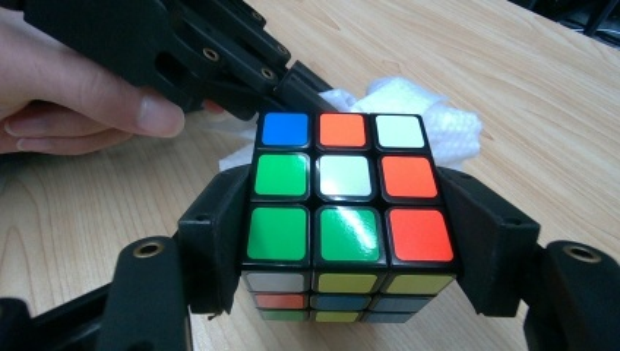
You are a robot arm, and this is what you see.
1. Given 4.5 cm, is the scrambled puzzle cube near (344,193) nearer the camera than that?
A. No B. Yes
A
2. Given 8 cm, is the spot at (168,205) nearer the camera than that?
A. No B. Yes
A
3. Given 8 cm, is the tissue near (432,110) nearer the camera than that?
A. No B. Yes
A
